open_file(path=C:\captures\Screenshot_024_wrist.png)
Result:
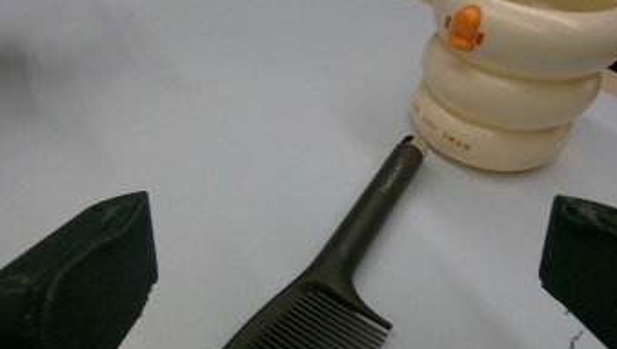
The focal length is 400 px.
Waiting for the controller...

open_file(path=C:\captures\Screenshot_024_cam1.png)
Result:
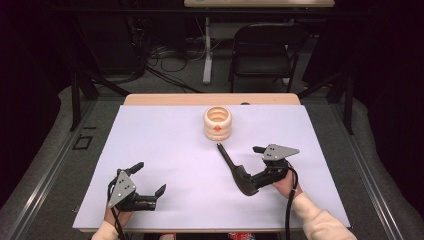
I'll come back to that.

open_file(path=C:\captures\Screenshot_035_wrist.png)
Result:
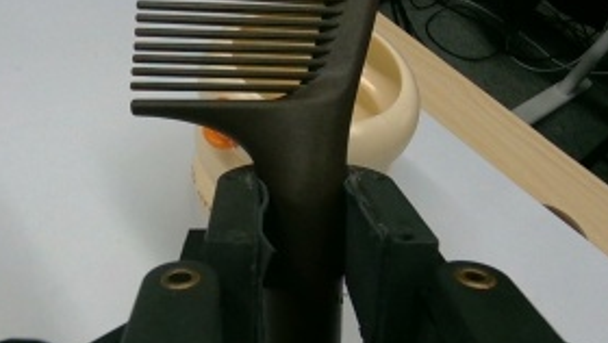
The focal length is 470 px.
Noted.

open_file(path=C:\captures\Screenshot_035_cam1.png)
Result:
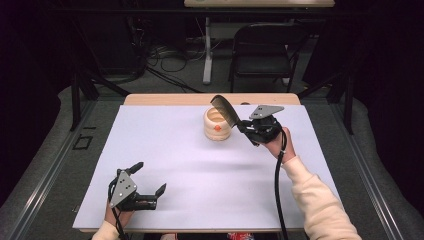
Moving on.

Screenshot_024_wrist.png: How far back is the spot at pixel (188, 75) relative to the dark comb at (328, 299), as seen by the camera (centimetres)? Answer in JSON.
{"value_cm": 15.2}
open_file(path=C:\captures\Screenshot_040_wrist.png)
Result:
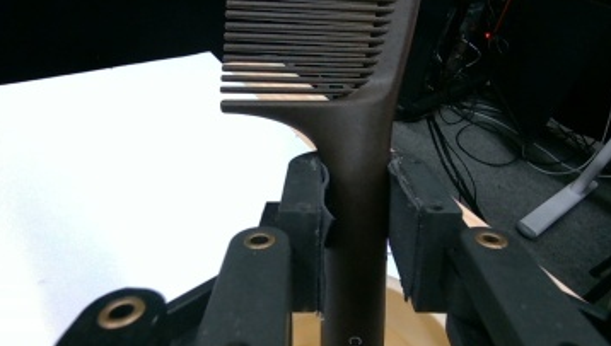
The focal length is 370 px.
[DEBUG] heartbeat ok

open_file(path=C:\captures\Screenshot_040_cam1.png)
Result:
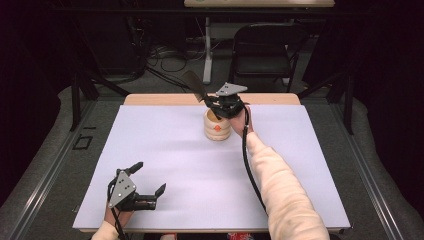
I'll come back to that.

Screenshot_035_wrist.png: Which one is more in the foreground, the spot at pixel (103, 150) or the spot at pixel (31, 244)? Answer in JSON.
{"value": "spot at pixel (31, 244)"}
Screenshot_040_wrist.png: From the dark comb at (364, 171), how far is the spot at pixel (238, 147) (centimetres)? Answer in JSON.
{"value_cm": 27.7}
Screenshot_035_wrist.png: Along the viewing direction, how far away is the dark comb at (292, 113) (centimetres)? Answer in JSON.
{"value_cm": 8.0}
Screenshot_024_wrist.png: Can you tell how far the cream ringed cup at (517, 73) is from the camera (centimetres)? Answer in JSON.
{"value_cm": 20.1}
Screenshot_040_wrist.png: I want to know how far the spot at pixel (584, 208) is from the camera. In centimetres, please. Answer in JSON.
{"value_cm": 128.2}
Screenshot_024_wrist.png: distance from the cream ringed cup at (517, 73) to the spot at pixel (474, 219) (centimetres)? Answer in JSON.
{"value_cm": 8.0}
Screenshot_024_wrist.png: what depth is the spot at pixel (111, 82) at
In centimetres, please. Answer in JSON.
{"value_cm": 31.0}
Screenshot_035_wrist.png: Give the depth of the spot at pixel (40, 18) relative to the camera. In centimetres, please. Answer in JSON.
{"value_cm": 33.3}
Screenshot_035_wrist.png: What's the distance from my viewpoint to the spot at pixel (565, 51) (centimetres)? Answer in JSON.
{"value_cm": 167.0}
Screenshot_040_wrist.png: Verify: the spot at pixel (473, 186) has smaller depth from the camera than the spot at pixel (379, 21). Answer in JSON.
{"value": false}
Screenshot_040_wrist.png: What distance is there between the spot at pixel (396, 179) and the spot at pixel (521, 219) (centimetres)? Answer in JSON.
{"value_cm": 135.0}
